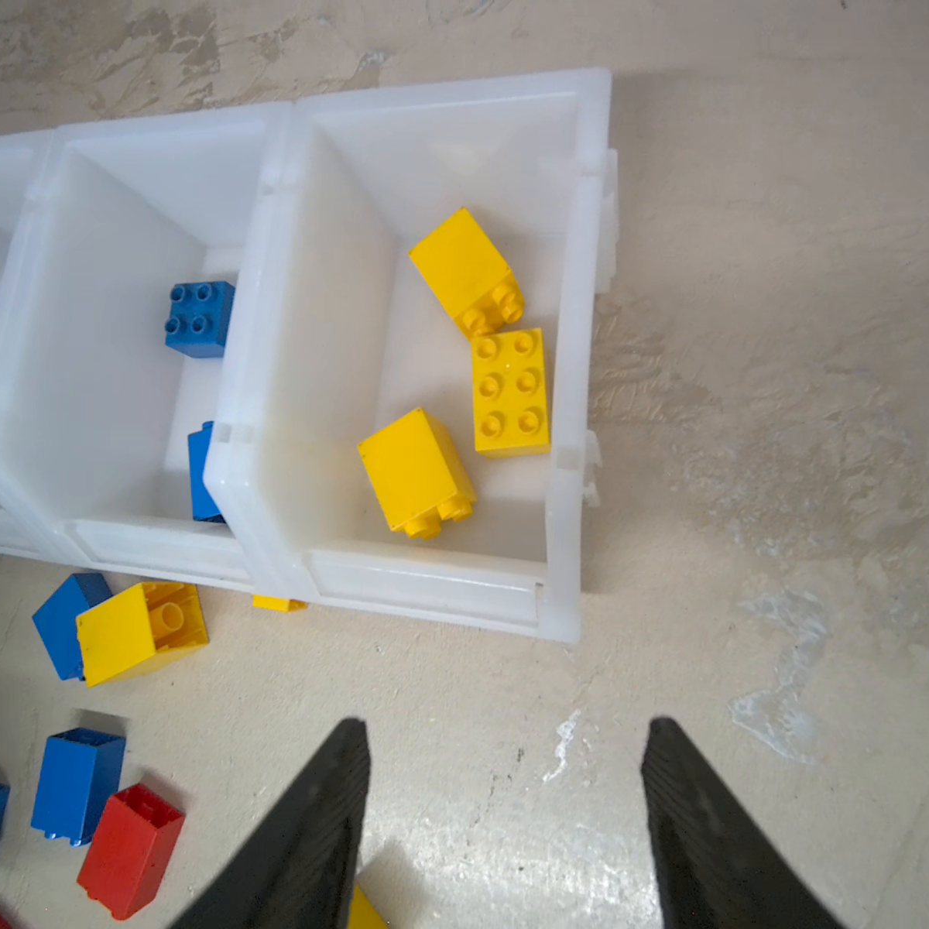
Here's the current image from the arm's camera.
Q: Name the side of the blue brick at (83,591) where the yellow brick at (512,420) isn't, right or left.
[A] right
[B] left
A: B
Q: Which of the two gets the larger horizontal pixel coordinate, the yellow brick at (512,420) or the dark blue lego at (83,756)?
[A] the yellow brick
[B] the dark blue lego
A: A
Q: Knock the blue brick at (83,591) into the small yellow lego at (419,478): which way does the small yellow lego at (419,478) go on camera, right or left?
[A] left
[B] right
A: B
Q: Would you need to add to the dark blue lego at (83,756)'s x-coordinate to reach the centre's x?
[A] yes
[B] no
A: A
